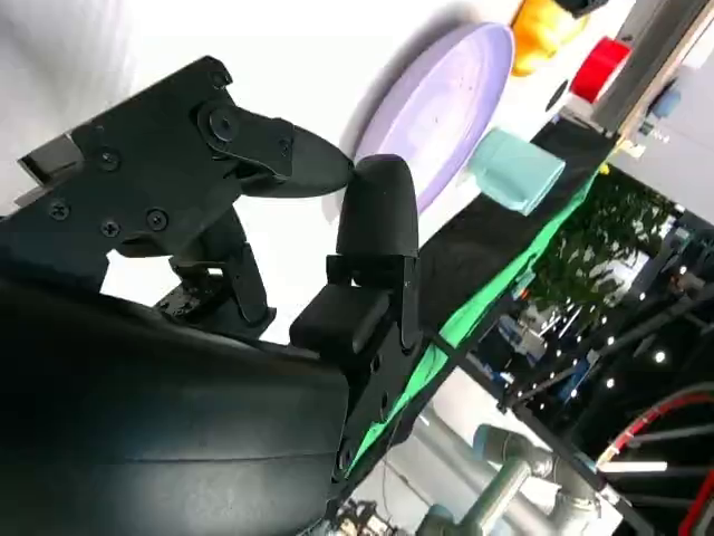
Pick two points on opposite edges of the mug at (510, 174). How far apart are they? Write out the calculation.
Actual size ~ 7.9 cm
Edge pixels: (496, 201), (528, 143)
Size in pixels = sqrt((528 - 496)**2 + (201 - 143)**2) = 66 px
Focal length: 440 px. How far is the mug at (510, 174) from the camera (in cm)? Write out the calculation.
Depth = focal length * actual size / size in pixels = 440 * 7.9 / 66 = 52.7 cm
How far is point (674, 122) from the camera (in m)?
2.053
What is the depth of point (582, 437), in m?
4.865
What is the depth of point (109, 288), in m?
0.216
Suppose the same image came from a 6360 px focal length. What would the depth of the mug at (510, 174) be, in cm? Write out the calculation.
Depth = focal length * actual size / size in pixels = 6360 * 7.9 / 66 = 761.3 cm
